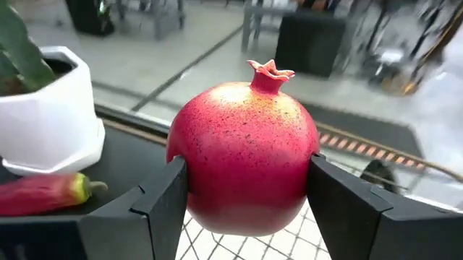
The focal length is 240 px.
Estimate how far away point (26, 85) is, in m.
0.264
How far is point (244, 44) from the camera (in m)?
3.004
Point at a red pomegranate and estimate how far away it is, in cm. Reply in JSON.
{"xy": [243, 136], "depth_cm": 9.6}
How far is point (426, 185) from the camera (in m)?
1.406
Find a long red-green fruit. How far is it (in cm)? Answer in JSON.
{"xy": [36, 195], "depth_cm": 27.4}
